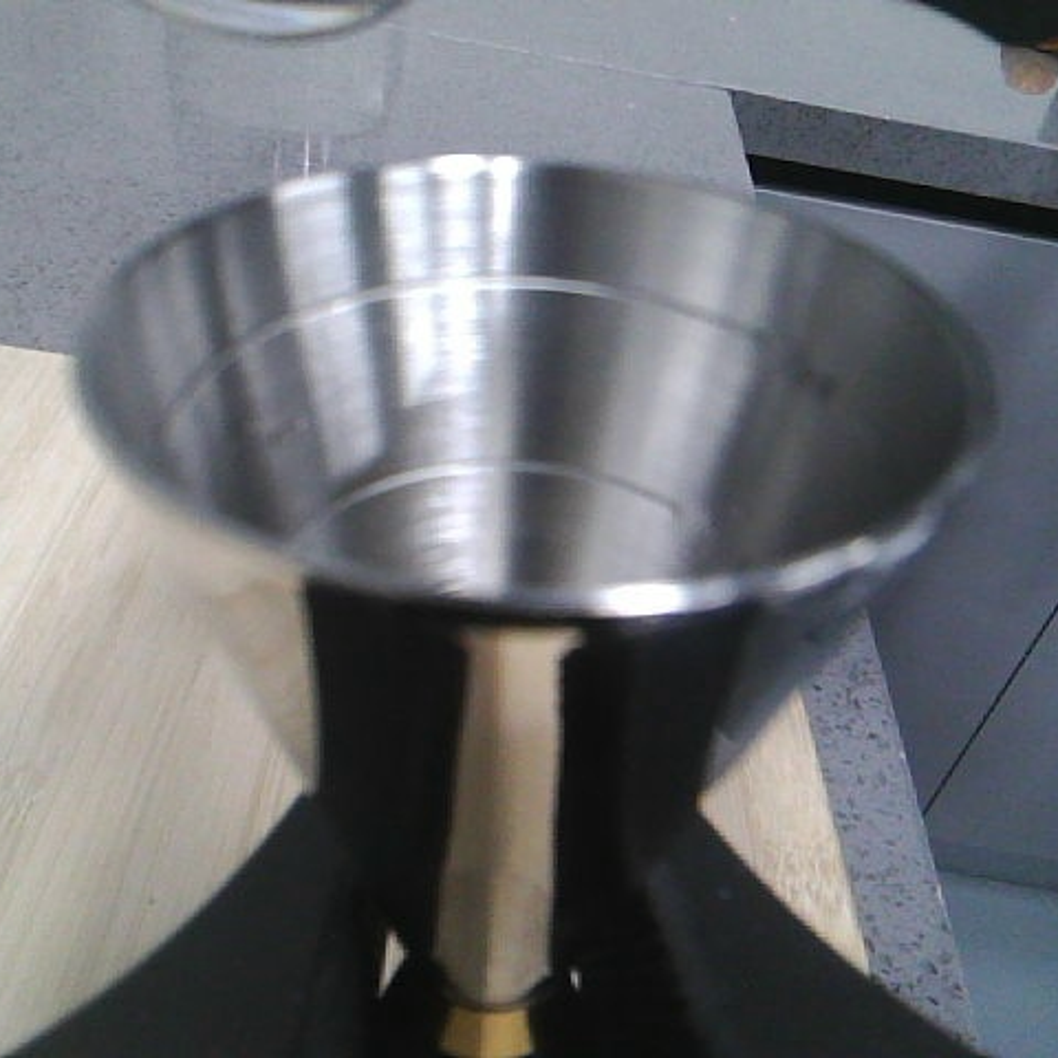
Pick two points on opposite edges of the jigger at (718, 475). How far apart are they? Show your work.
True size ~ 4.3 cm
Opposite edges: (254, 696), (977, 353)
Size in pixels = sqrt((977 - 254)**2 + (696 - 353)**2) = 800 px
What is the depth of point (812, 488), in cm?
7.5
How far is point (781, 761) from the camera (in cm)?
24.4
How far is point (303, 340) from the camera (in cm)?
7.4
